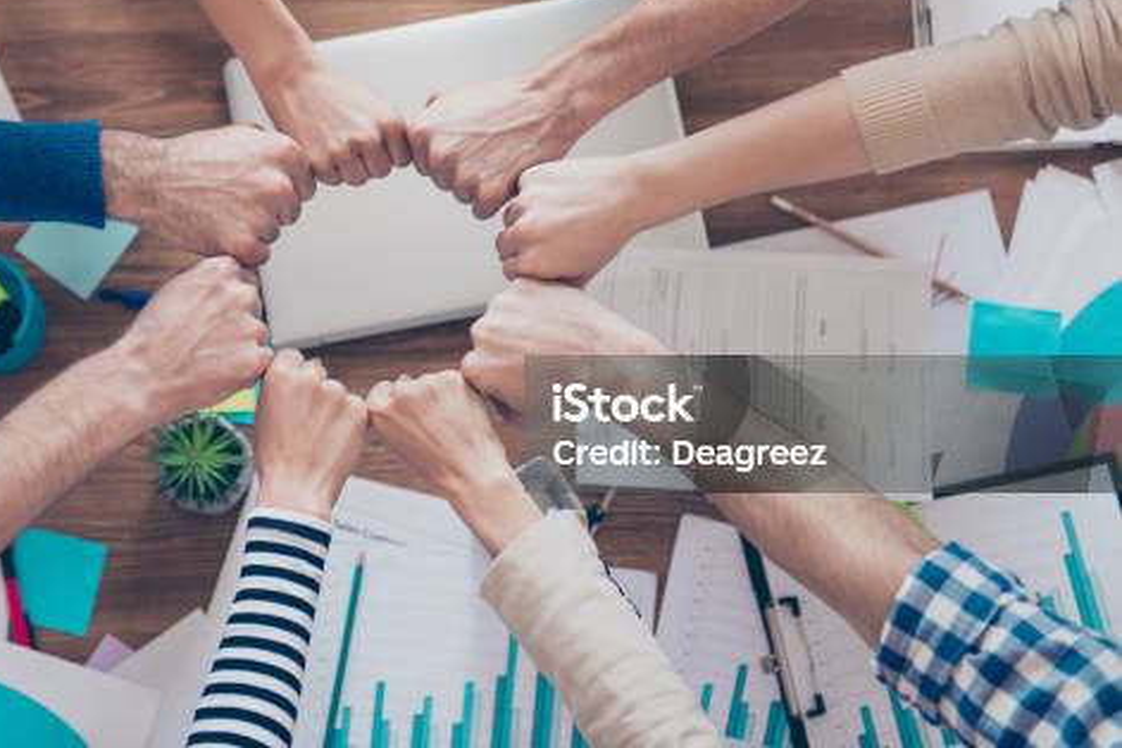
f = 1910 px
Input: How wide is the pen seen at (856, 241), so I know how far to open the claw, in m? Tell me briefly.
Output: 0.01 m wide.
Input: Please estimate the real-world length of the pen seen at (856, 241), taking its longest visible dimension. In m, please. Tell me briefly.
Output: Looks like 0.17 m.
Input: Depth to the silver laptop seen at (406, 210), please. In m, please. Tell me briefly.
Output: Its depth is about 1.47 m.
